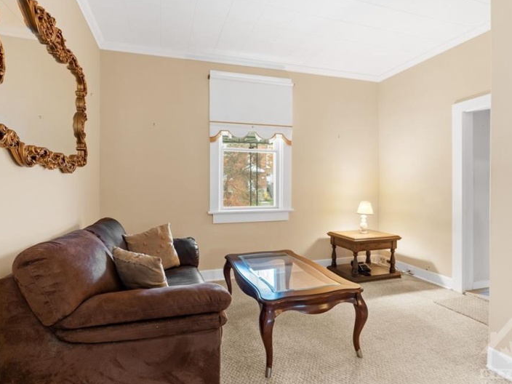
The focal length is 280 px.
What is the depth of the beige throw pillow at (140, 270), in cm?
157.2
